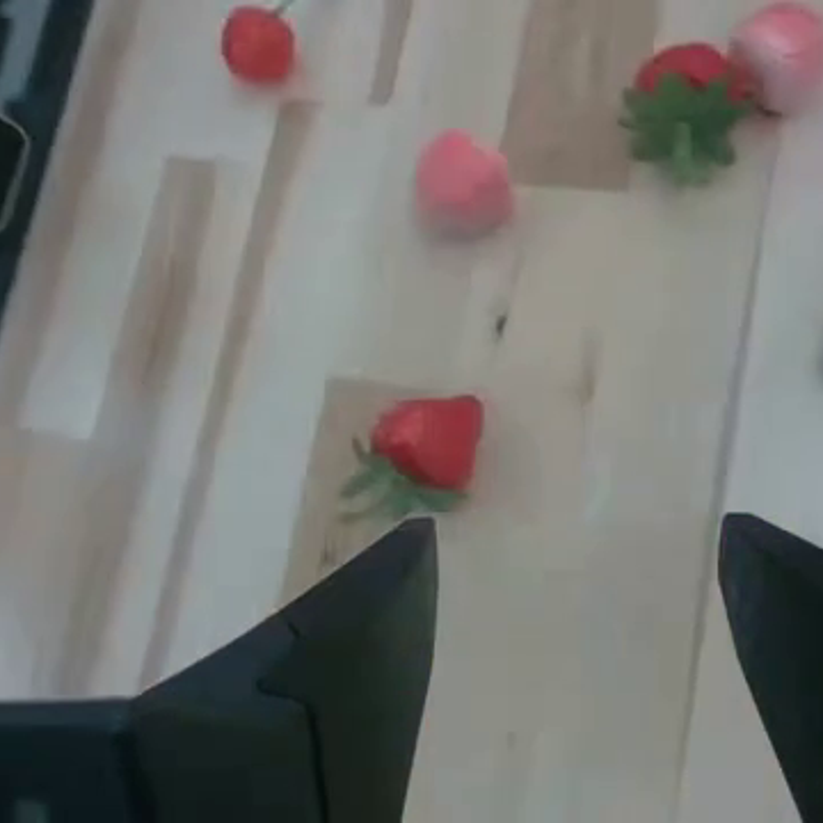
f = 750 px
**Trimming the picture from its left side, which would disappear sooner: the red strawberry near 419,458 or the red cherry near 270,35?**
the red cherry

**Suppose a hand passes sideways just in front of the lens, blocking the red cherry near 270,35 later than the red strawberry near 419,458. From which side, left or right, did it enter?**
right

